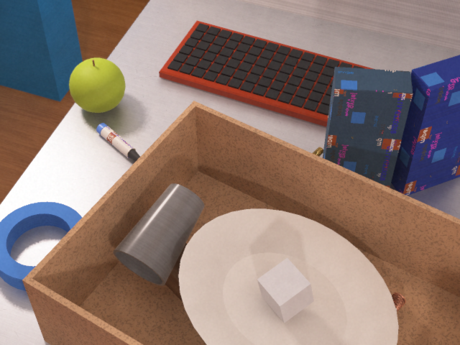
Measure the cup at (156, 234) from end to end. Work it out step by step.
Real span ≈ 11.2 cm
Endpoints: (135, 273), (183, 186)
Span in the image = √((183 - 135)² + (273 - 186)²) = 99 px
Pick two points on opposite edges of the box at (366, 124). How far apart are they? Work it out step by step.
Real span ≈ 8.7 cm
Endpoints: (328, 119), (403, 130)
Span in the image = √((403 - 328)² + (130 - 119)²) = 76 px
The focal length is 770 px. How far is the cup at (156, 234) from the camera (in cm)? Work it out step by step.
Depth = focal length × real span / span in the image = 770 × 11.2 / 99 = 87.1 cm
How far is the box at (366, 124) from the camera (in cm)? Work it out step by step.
Depth = focal length × real span / span in the image = 770 × 8.7 / 76 = 88.1 cm
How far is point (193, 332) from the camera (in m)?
0.85
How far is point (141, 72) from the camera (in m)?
1.13
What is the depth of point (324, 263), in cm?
86.1
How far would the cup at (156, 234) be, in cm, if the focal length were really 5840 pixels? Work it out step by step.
Depth = focal length × real span / span in the image = 5840 × 11.2 / 99 = 660.7 cm
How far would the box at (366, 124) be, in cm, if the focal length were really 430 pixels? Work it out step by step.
Depth = focal length × real span / span in the image = 430 × 8.7 / 76 = 49.2 cm
